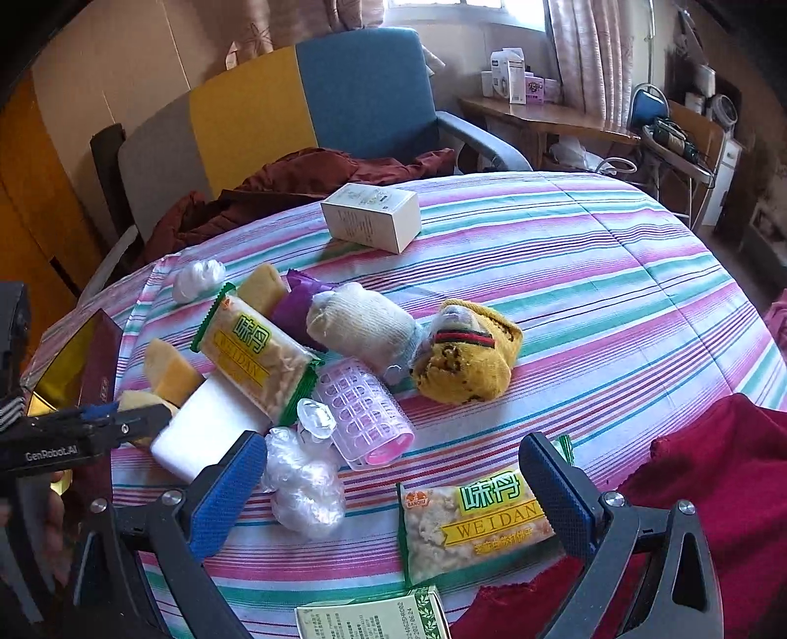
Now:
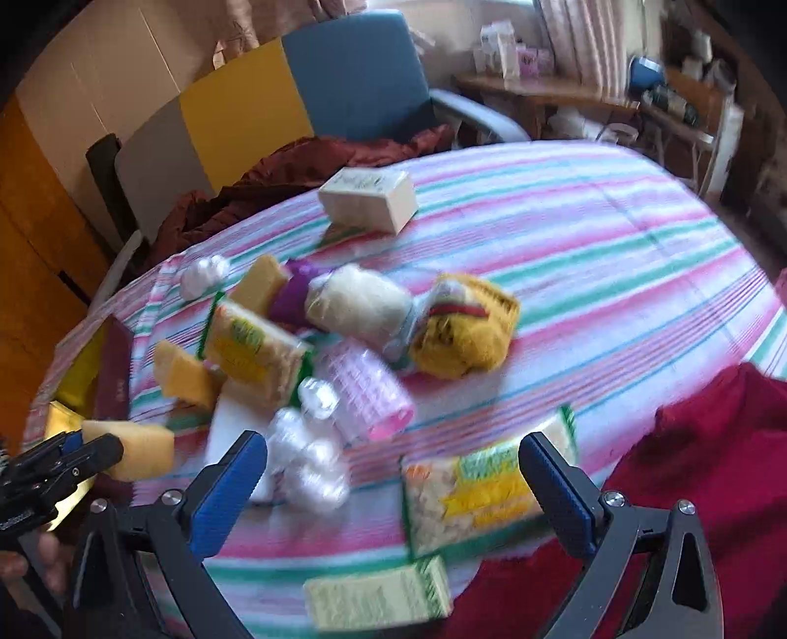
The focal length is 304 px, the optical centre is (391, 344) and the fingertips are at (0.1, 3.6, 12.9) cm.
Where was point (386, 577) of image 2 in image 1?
[382, 605]
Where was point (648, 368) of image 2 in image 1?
[644, 399]
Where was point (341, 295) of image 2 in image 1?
[345, 312]
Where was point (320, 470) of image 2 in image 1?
[316, 492]
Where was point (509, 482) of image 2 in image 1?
[510, 511]
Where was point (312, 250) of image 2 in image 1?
[311, 263]
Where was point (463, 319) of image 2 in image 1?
[470, 346]
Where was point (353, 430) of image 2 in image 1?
[351, 453]
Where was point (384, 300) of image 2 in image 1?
[389, 321]
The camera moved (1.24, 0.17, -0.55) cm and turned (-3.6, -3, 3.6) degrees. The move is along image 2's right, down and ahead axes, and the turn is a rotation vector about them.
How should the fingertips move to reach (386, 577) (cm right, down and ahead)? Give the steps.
Match in image 1: (382, 605)
Lens distortion: too large to triangulate
Depth ≈ 11.5 cm
Right of the camera ≈ -0.3 cm
Down from the camera ≈ 11.4 cm
Offset = (right, down, depth) - fingertips = (-0.3, 11.4, 11.5) - (0.1, 3.6, 12.9) = (-0.4, 7.8, -1.4) cm
Between the fingers? no
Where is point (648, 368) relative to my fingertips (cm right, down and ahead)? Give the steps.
Match in image 1: (644, 399)
Lens distortion: too large to triangulate
Depth ≈ 16.7 cm
Right of the camera ≈ 19.4 cm
Down from the camera ≈ 1.8 cm
Offset = (right, down, depth) - fingertips = (19.4, 1.8, 16.7) - (0.1, 3.6, 12.9) = (19.3, -1.8, 3.8) cm
Between the fingers? no
